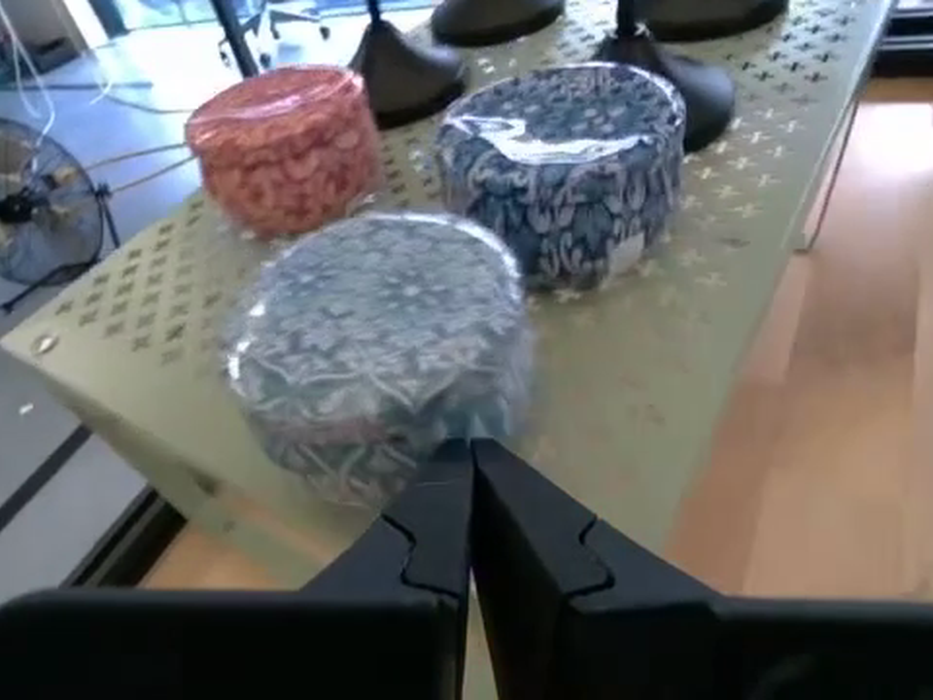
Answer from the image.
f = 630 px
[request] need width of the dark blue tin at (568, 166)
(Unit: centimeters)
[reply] 5.8
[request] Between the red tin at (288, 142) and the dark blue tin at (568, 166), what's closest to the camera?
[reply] dark blue tin
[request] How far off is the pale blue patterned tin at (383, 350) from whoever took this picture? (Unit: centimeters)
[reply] 10.8
